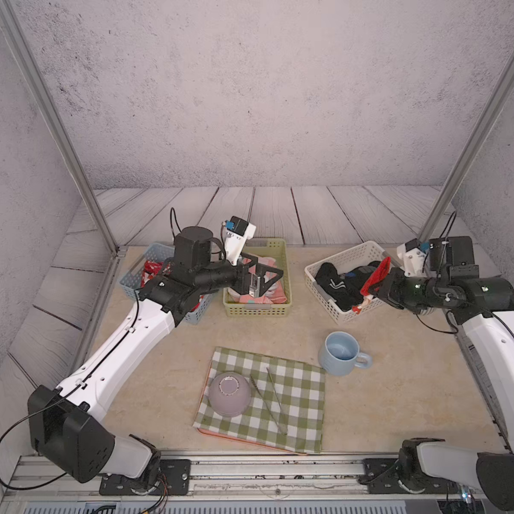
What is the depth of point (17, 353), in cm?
75.0
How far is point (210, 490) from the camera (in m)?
0.737
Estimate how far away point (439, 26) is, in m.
0.755
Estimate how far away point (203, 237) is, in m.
0.566
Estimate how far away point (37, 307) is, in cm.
82.9
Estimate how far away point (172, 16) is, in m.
0.737
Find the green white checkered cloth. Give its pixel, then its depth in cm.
(285, 409), 84.3 cm
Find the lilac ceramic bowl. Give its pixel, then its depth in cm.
(229, 392), 80.7 cm
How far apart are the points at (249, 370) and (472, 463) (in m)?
0.543
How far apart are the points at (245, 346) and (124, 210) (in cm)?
64.2
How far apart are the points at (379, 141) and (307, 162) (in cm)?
21.4
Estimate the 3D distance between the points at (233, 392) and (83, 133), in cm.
84.0
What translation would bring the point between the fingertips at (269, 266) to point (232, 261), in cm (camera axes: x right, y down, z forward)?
-7.8, -0.8, -7.5
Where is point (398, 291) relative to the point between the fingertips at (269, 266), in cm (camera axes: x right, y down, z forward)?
24.9, 5.2, -7.7
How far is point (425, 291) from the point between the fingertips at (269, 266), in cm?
30.8
